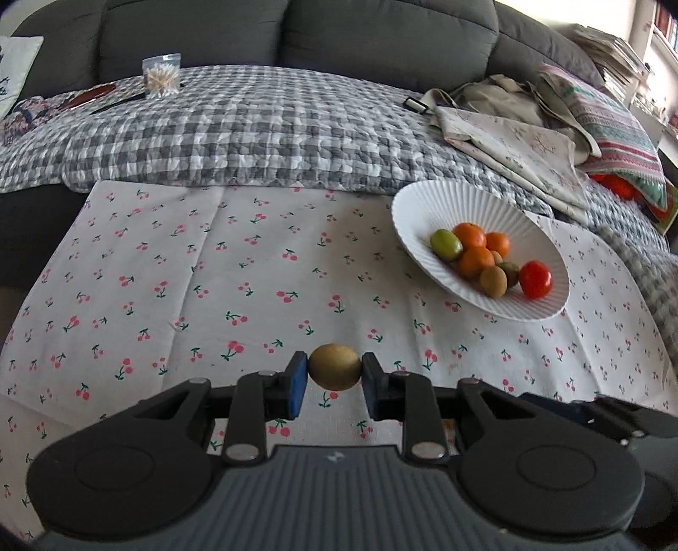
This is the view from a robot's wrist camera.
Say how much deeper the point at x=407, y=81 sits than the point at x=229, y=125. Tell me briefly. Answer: About 33.5 cm.
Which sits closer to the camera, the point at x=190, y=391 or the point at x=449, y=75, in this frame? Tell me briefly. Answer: The point at x=190, y=391.
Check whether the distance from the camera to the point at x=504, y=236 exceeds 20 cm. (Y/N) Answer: Y.
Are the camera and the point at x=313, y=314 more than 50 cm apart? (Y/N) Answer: N.
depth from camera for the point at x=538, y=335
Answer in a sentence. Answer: I'd estimate 26.9 cm.
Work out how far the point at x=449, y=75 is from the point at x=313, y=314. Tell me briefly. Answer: About 77.8 cm, straight-line.
